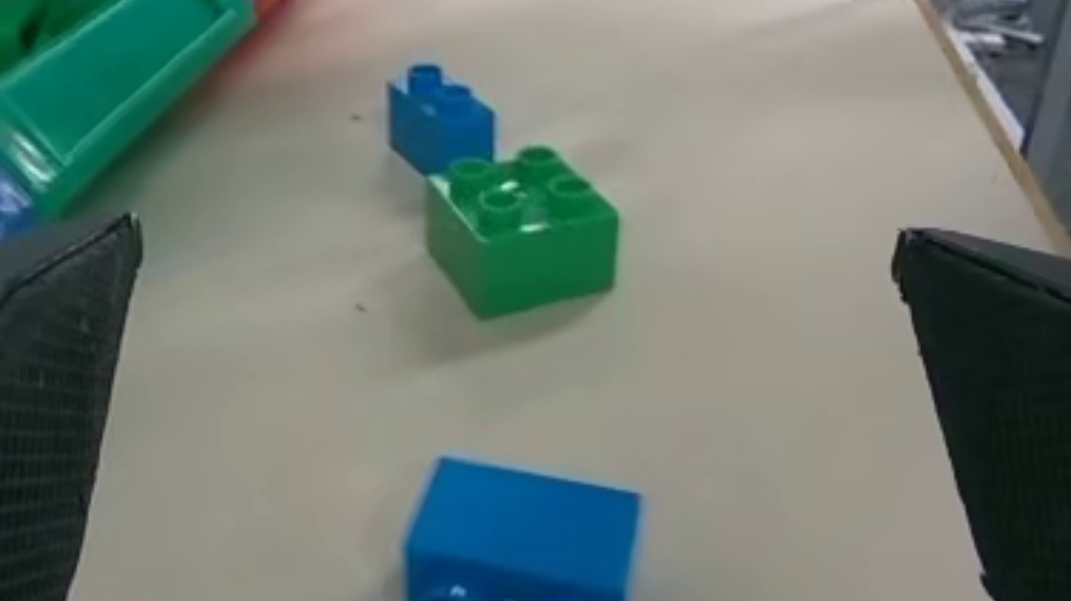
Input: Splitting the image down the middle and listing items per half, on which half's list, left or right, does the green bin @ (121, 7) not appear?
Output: right
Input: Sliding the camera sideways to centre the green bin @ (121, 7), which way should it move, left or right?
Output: left
